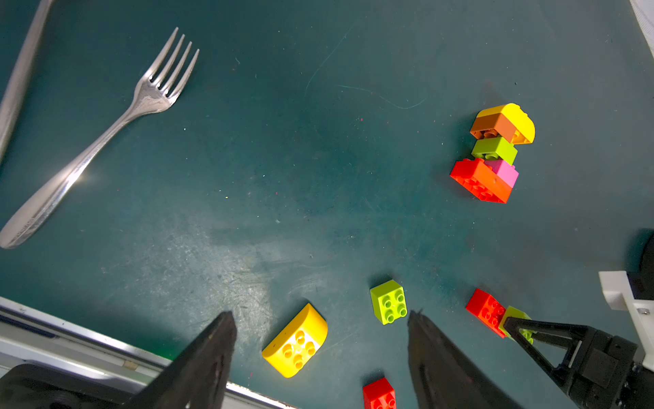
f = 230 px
sensor-to-point column 56, row 140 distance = 17 centimetres
larger camera distance point column 126, row 27 or point column 457, row 163 = point column 457, row 163
Euclidean distance point column 589, row 332 to point column 559, row 218 = 18 centimetres
more remote of point column 447, row 52 and point column 175, row 303 = point column 447, row 52
point column 589, row 332 depth from viewpoint = 22 centimetres
point column 559, row 218 depth (from camera) = 35 centimetres
3D distance between point column 447, row 52 and point column 56, row 140 = 37 centimetres
direct distance point column 126, row 27–point column 175, row 303 = 21 centimetres
